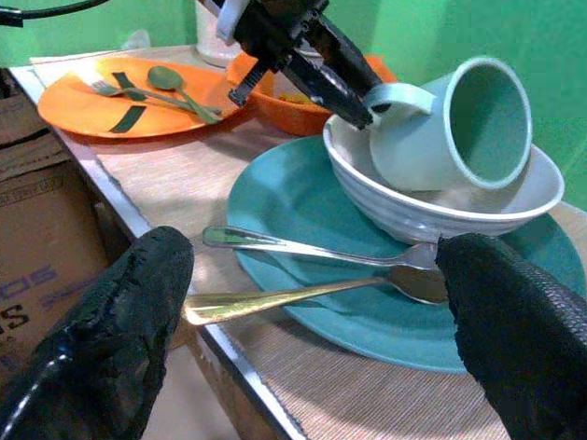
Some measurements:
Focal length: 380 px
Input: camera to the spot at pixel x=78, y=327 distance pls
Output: About 2.3 inches.
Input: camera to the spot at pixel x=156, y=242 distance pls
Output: About 3.4 inches.
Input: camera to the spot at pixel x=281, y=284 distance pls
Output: About 8.4 inches.
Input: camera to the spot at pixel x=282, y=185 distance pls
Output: About 11.5 inches.
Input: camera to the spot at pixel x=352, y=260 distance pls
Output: About 9.0 inches.
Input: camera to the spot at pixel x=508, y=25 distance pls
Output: About 13.5 inches.
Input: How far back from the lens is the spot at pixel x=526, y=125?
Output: I'd say 9.9 inches.
